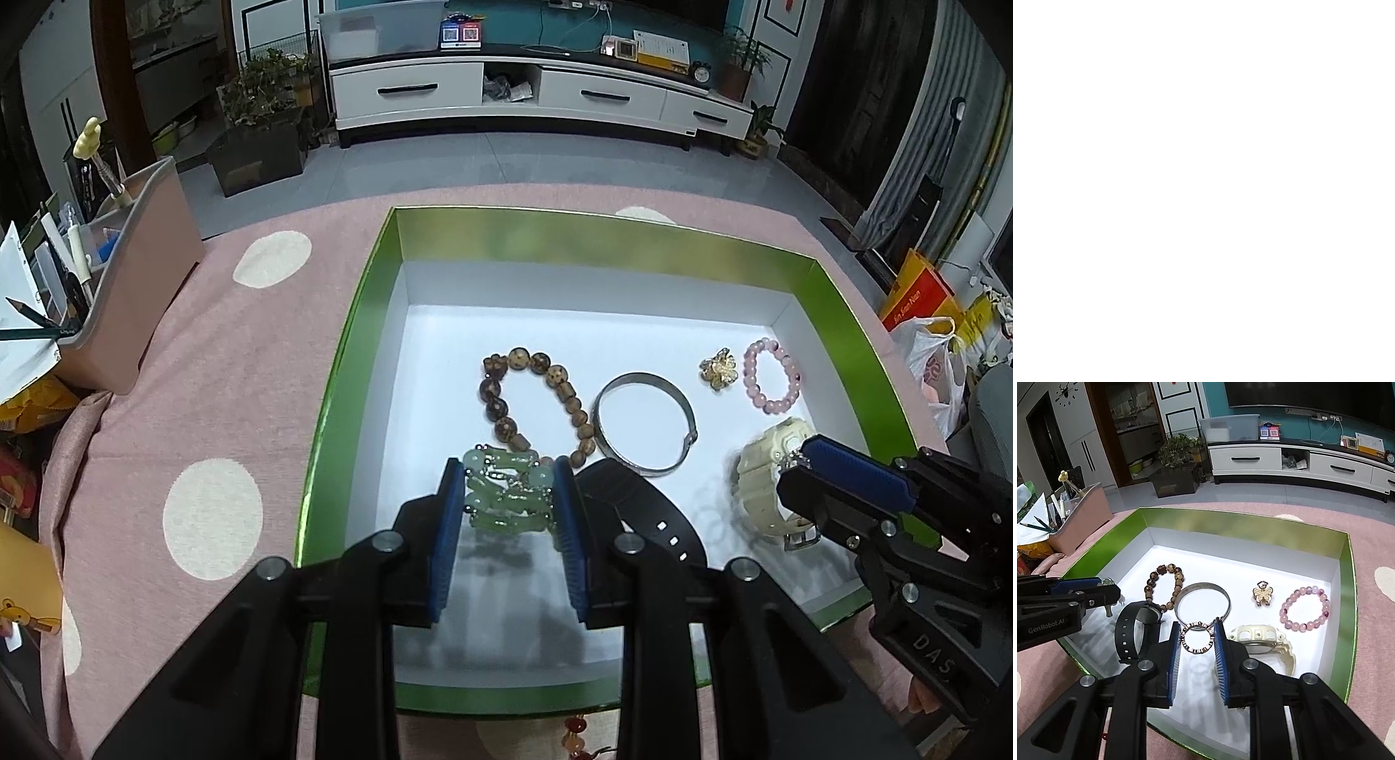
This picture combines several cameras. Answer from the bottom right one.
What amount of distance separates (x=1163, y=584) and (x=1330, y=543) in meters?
0.205

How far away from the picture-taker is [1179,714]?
134 mm

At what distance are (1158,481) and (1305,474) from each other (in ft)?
4.100

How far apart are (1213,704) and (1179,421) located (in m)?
2.134

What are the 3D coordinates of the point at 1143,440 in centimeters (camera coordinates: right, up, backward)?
(-104.3, 222.8, -270.0)

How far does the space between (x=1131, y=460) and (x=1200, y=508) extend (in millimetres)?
2985

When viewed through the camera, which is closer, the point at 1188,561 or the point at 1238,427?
the point at 1188,561

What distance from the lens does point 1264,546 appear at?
8.61 inches

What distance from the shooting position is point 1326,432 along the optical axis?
3.959 ft

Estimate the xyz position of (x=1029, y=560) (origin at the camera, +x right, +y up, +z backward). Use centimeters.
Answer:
(-47.3, 3.3, -37.2)

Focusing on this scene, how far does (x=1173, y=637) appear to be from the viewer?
0.331 feet

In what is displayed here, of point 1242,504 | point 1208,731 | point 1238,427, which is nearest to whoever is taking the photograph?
point 1208,731

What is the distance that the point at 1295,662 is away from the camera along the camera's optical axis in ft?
0.424

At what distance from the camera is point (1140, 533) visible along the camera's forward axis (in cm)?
28.4

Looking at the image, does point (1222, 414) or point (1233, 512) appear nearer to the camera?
point (1233, 512)

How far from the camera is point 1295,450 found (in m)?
1.314

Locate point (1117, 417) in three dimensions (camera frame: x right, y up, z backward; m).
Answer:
(-1.616, 2.925, -2.582)

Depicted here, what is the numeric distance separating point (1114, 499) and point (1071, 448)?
1329 millimetres

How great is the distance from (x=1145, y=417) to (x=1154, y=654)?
4.338 metres

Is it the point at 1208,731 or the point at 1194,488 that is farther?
the point at 1194,488

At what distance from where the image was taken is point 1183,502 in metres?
1.515

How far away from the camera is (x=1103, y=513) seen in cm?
43.1

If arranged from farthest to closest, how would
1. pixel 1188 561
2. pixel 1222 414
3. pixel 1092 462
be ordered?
pixel 1092 462 → pixel 1222 414 → pixel 1188 561
